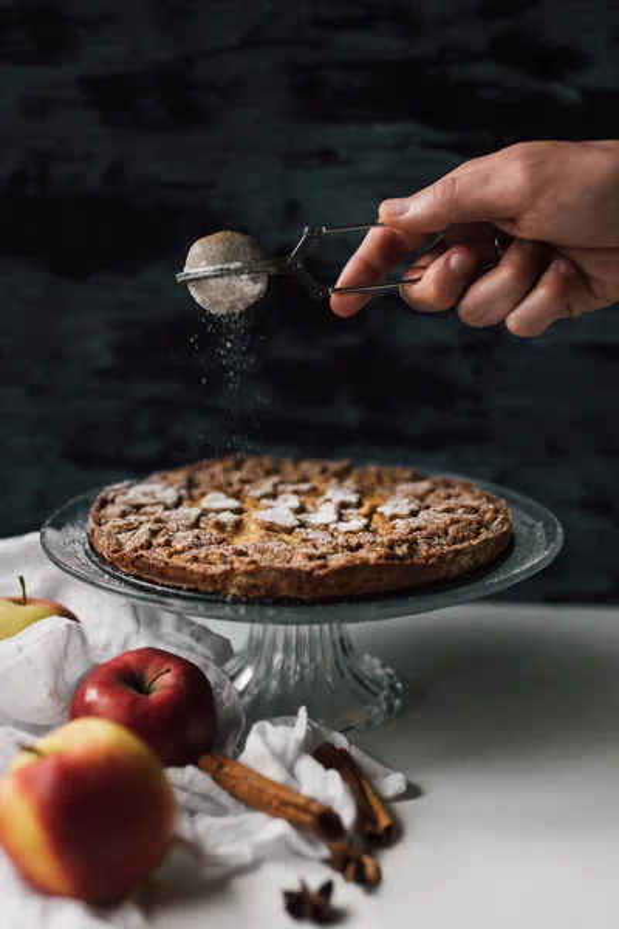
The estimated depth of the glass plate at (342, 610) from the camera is 0.95 metres.
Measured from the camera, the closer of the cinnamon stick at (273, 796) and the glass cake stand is the cinnamon stick.
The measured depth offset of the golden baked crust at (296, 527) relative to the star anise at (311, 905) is 0.20 metres.
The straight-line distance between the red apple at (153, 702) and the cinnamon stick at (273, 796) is 0.09 metres.
